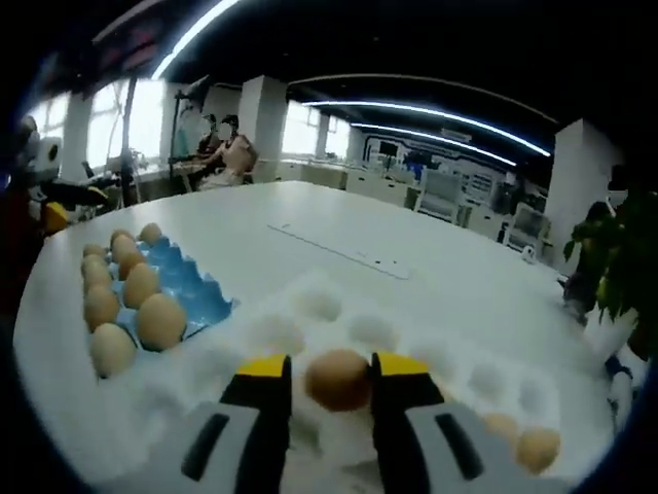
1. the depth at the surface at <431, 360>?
The camera is 136 mm from the surface at <431, 360>.
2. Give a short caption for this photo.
Robot gripper handling an egg
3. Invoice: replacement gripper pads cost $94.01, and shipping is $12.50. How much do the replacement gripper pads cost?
The replacement gripper pads cost $94.01.
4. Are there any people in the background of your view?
Yes, there are people seated in the background near the windows.
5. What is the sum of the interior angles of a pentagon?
The interior angles of a pentagon add up to 540 degrees.
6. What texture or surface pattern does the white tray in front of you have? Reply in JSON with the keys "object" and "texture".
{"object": "white tray", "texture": "rows of rounded hollows"}
